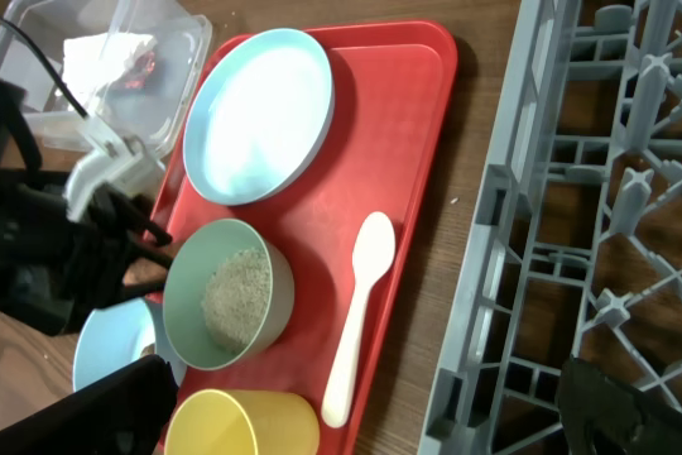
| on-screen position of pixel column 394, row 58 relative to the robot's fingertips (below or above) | Above. |
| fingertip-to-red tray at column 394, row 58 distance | 0.318 meters. |
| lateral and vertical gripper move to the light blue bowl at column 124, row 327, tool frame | Left: 0.238 meters and down: 0.188 meters. |
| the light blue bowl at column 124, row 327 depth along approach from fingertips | 0.251 meters. |
